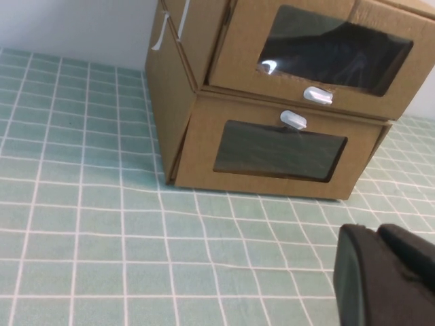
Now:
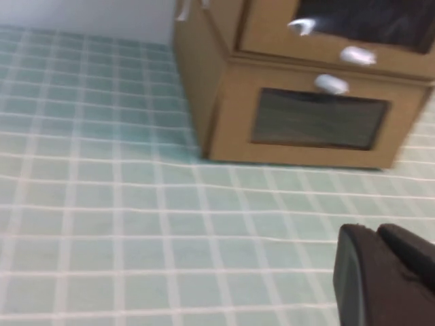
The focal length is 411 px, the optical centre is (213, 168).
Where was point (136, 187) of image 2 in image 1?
[99, 211]
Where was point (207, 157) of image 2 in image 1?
[172, 184]
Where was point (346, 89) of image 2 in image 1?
[307, 126]
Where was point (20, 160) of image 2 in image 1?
out of view
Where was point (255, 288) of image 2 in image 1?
[208, 315]
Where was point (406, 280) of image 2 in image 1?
on the gripper
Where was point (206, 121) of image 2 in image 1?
[171, 148]
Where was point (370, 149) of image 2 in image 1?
[328, 181]
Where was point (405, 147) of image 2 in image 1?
[361, 180]
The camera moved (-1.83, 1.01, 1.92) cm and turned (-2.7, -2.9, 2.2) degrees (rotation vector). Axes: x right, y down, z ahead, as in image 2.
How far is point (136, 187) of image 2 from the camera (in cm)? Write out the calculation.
In image 1: (99, 211)
Lens distortion: small
Corrected for the turn = (99, 211) rotated by (2.7, 2.9, -2.2) degrees = (123, 195)
Disparity in x = 123 - 136 = -13 px
Pixels from centre = 123 - 213 = -90 px
Depth = (focal length * move right - pixels from centre * move ahead) / disparity = (411 * (-1.83) - (-90) * 1.92) / (-13) = (-752.13 - (-172.8)) / (-13) = -579.33 / (-13) = 44.6 cm
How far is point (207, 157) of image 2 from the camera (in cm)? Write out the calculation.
In image 1: (172, 184)
Lens distortion: small
Corrected for the turn = (172, 184) rotated by (2.7, 2.9, -2.2) degrees = (193, 166)
Disparity in x = 193 - 207 = -14 px
Pixels from centre = 193 - 213 = -20 px
Depth = (focal length * move right - pixels from centre * move ahead) / disparity = (411 * (-1.83) - (-20) * 1.92) / (-14) = (-752.13 - (-38.4)) / (-14) = -713.73 / (-14) = 51.0 cm
